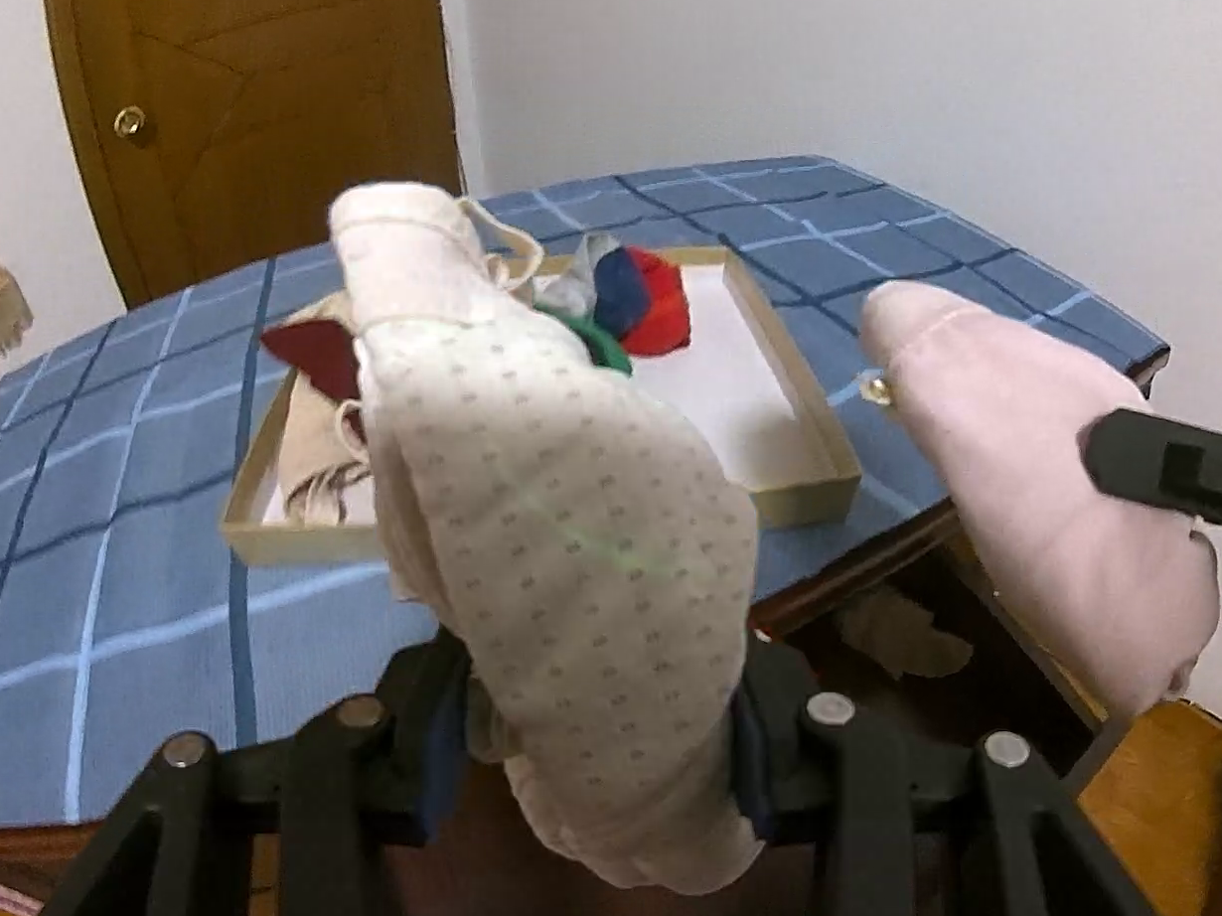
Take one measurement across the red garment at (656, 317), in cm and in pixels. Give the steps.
True size ≈ 6.2 cm
Edge pixels: (654, 356), (660, 258)
Apparent size = √((660 - 654)² + (356 - 258)²) = 98 px
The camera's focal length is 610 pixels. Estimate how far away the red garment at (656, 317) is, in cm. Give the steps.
Distance from the camera = focal length · true size / apparent size = 610 · 6.2 / 98 = 38.6 cm
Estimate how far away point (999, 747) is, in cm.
6.2
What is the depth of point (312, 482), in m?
0.278
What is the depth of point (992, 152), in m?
0.608
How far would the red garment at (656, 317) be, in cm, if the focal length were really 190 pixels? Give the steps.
Distance from the camera = focal length · true size / apparent size = 190 · 6.2 / 98 = 12.0 cm
